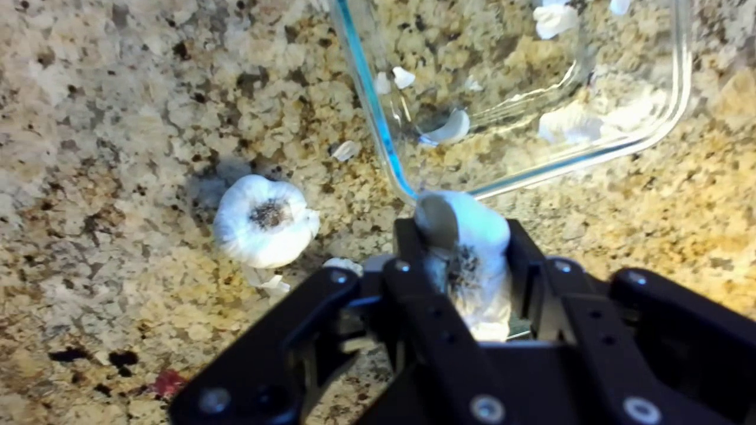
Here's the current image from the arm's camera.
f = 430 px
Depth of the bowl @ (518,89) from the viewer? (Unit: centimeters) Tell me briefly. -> The camera is separated from the bowl @ (518,89) by 28 cm.
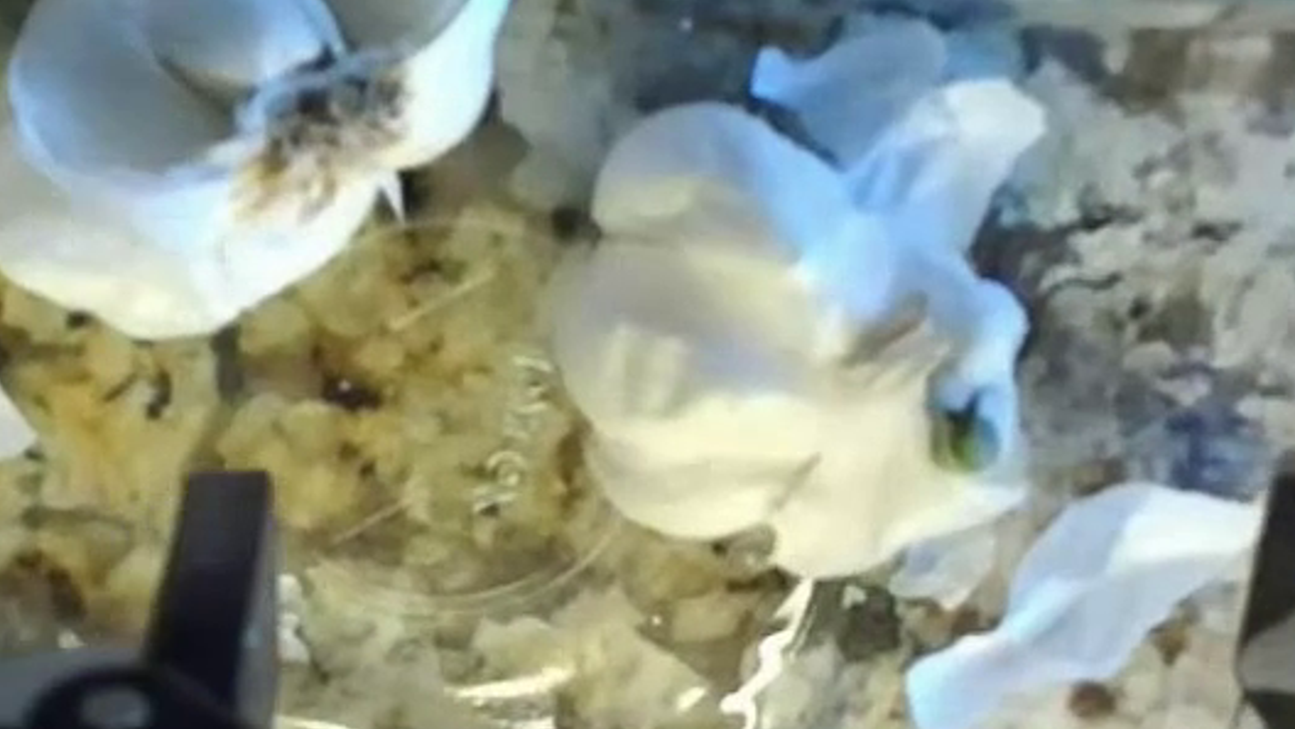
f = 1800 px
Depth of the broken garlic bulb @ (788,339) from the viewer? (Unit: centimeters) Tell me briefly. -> The camera is separated from the broken garlic bulb @ (788,339) by 18 cm.
